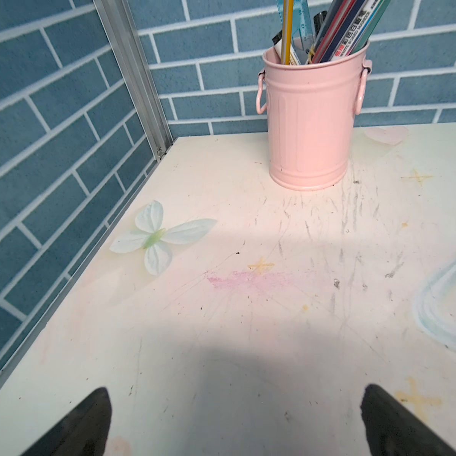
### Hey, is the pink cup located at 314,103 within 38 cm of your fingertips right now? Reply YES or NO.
YES

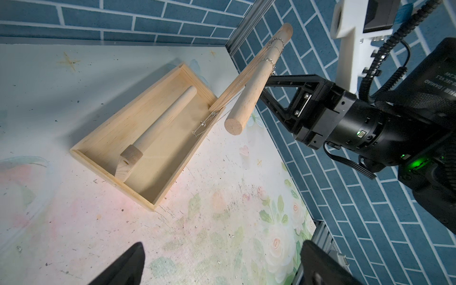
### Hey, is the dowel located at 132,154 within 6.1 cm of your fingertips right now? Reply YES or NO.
NO

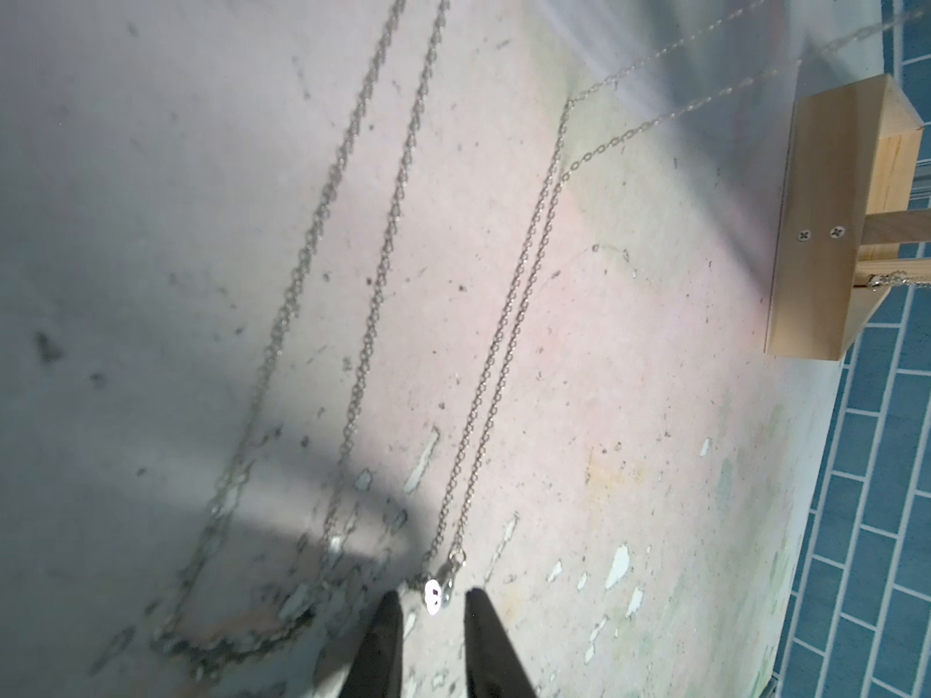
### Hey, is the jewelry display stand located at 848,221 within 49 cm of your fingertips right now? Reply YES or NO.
YES

